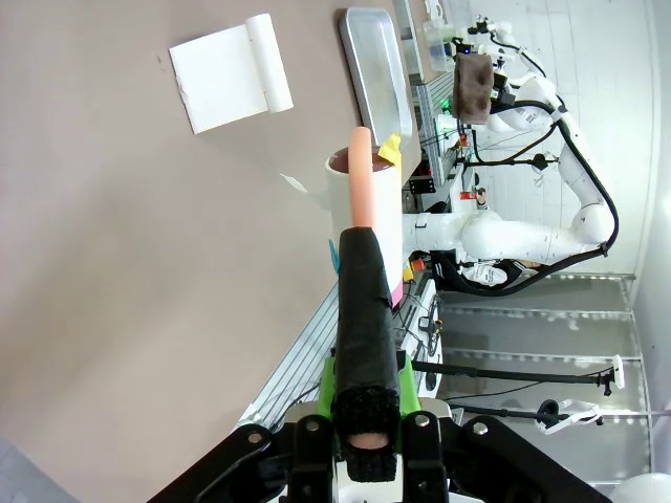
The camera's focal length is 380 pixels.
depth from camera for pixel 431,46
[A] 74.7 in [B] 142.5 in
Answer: A
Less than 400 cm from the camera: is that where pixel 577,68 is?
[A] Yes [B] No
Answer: A
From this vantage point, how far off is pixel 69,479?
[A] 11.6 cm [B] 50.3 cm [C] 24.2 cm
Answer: C
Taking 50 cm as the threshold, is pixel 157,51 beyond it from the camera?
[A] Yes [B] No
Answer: B
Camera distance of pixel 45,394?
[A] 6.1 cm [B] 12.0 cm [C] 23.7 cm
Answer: C
